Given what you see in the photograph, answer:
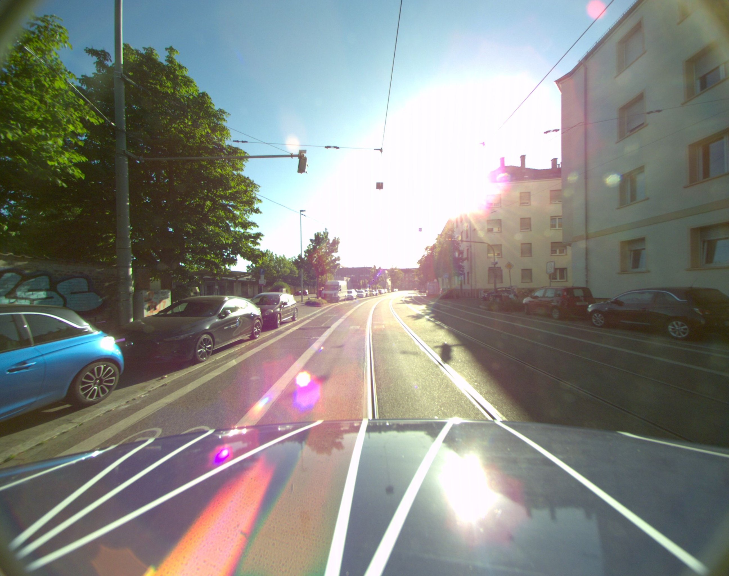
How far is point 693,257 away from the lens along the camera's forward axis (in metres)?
9.61

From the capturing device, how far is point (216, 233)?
1035cm

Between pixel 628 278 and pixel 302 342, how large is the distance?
48.8 ft

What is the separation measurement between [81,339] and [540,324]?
1358cm

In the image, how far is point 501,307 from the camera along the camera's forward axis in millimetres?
16754

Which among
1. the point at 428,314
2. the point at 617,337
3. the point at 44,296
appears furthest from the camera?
the point at 428,314

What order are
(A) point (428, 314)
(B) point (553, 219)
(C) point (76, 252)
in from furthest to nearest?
(B) point (553, 219)
(A) point (428, 314)
(C) point (76, 252)

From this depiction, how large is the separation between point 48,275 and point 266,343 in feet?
17.5

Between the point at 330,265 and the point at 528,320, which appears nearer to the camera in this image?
the point at 528,320

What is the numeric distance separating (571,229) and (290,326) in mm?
16794

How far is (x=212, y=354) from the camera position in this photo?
20.4 ft

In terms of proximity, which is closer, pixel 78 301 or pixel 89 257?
pixel 78 301

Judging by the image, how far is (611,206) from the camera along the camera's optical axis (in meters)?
12.7

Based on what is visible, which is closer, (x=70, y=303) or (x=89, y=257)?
(x=70, y=303)

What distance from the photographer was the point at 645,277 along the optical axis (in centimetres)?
1118

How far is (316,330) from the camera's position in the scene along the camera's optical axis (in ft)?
34.6

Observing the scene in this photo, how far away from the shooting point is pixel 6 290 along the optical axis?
5.44 metres

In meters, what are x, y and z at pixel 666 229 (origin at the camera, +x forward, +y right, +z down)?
(10.35, 12.16, -2.48)

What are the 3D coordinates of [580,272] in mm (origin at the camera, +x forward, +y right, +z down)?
(14626, 12241, -1039)

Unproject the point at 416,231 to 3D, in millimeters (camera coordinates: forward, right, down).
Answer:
(18503, 3690, -4305)

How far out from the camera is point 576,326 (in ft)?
33.6

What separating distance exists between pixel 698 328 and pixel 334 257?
21.5 meters

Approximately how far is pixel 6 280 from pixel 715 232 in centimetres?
2052
